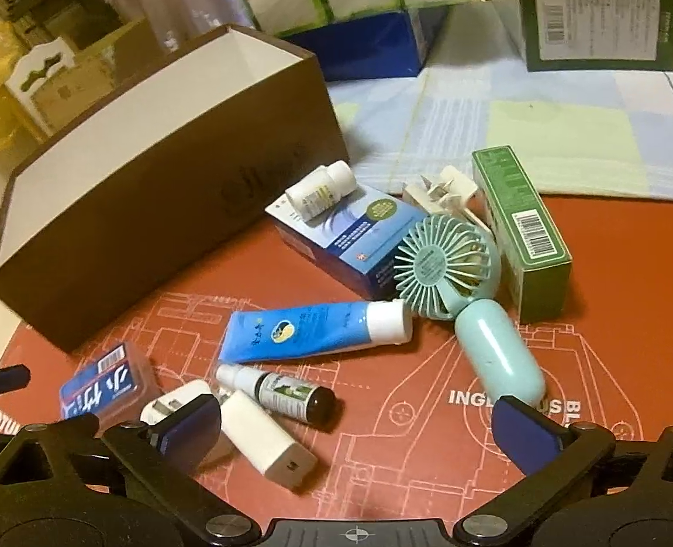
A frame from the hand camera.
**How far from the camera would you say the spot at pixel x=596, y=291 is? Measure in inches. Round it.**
10

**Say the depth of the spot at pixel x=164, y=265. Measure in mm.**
376

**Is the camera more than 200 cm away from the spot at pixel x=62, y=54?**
No

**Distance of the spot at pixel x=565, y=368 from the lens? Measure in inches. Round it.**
9

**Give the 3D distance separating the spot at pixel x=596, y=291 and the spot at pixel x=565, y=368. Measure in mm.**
63

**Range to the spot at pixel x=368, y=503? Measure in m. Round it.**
0.22

